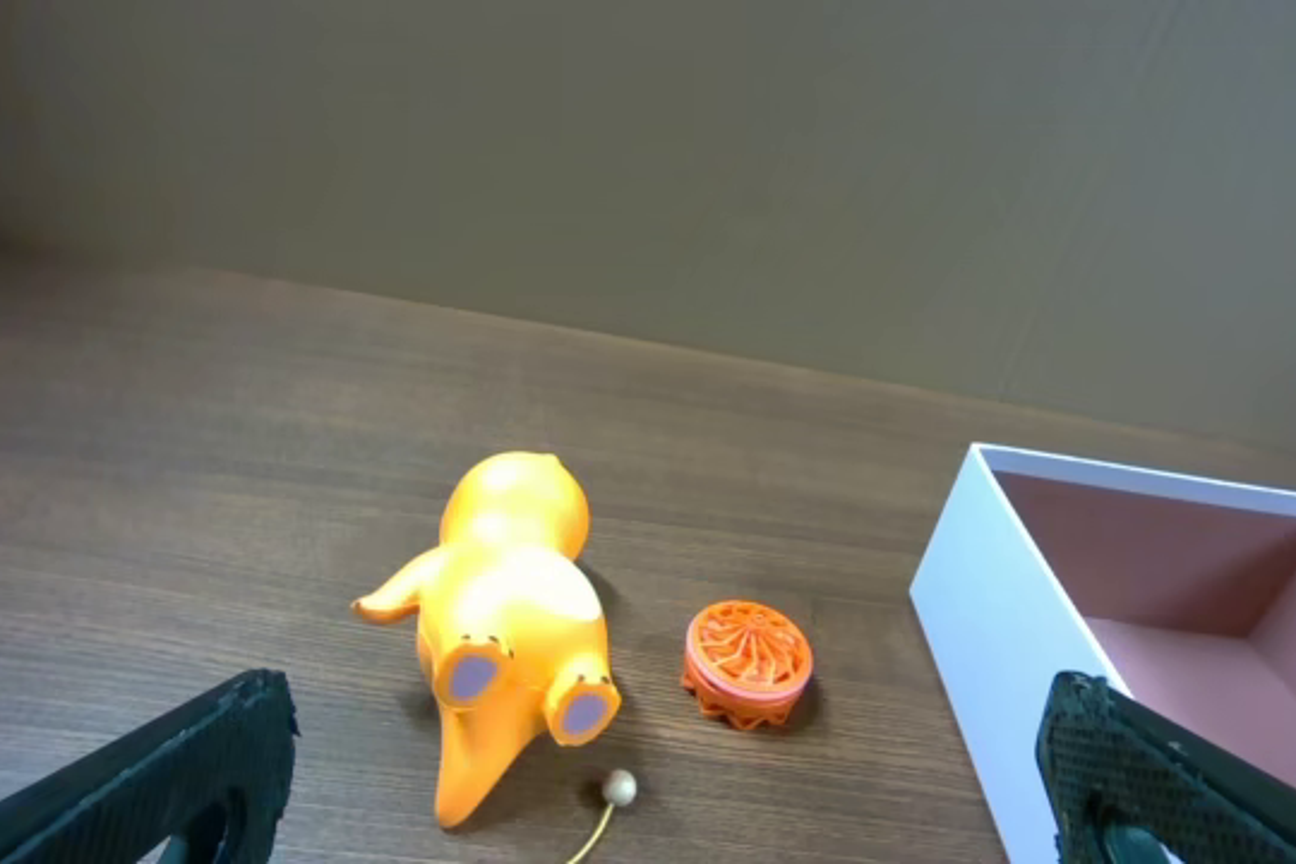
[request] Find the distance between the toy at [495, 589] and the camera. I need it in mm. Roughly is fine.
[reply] about 251 millimetres
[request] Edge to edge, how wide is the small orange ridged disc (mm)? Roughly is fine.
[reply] about 48 millimetres
